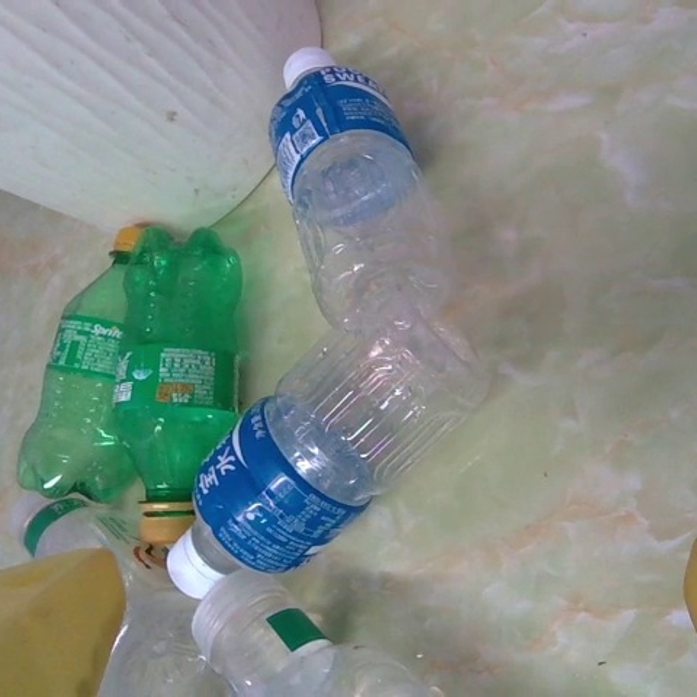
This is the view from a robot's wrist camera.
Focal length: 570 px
Suppose the picture is reflected across a vertical line. Would the green bottle located at column 179, row 363 then sit to the left or right of the white cap located at column 308, row 58? Right.
Reading the image from left to right, which do you come to first, the white cap located at column 308, row 58 or the green bottle located at column 179, row 363? The green bottle.
